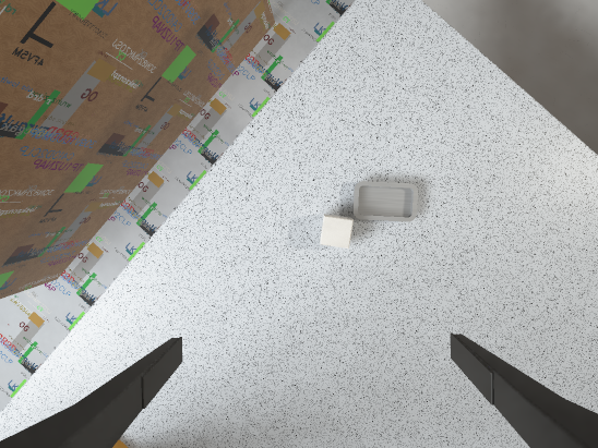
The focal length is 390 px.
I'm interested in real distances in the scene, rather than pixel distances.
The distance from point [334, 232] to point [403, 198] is 10.6 cm.
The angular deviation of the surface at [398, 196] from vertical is 90°.
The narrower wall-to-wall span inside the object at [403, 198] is 3.8 cm.
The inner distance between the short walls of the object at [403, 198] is 7.1 cm.
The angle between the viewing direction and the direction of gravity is 6°.
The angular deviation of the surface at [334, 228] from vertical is 90°.
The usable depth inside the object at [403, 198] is 0.9 cm.
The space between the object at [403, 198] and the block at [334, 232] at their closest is 0.5 cm.
